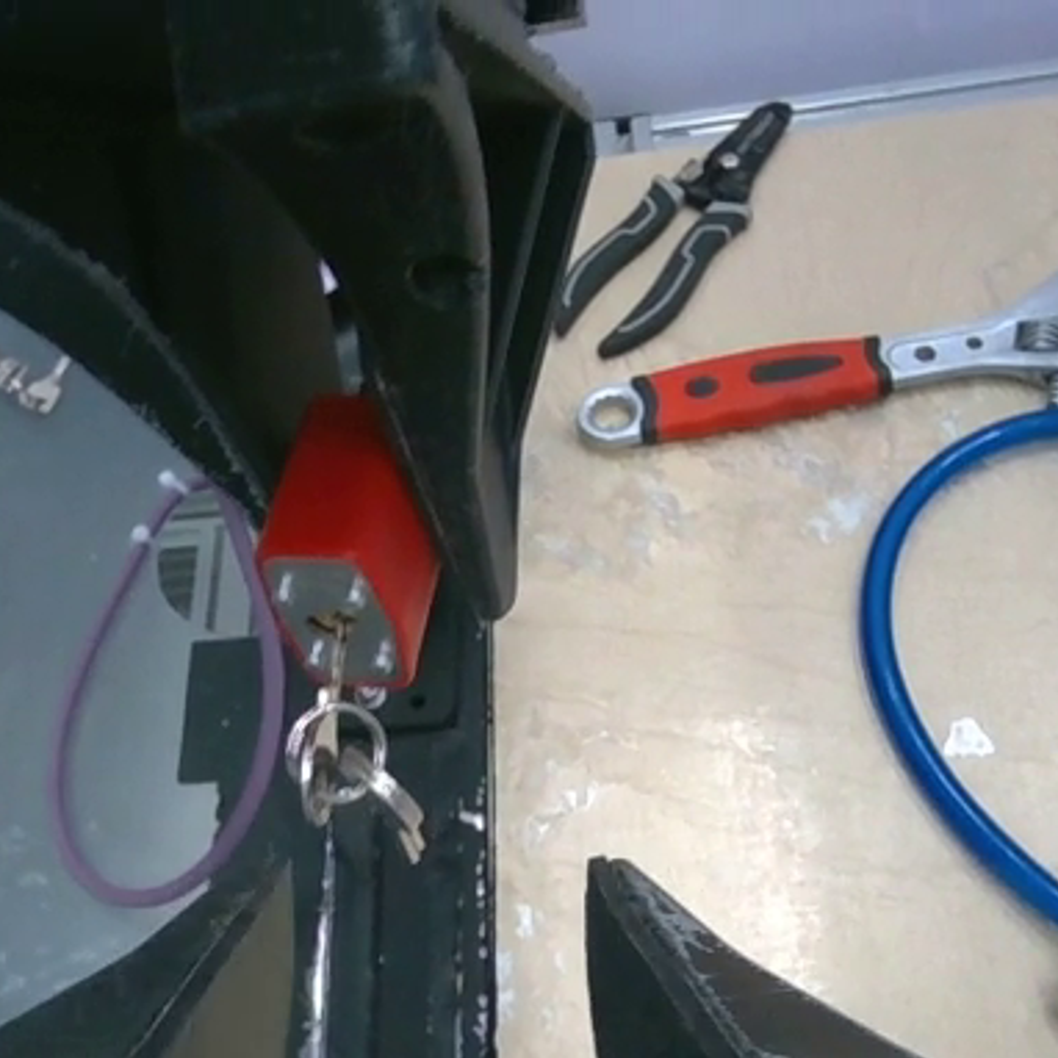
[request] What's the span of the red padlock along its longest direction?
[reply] 38 mm
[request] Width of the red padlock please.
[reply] 25 mm
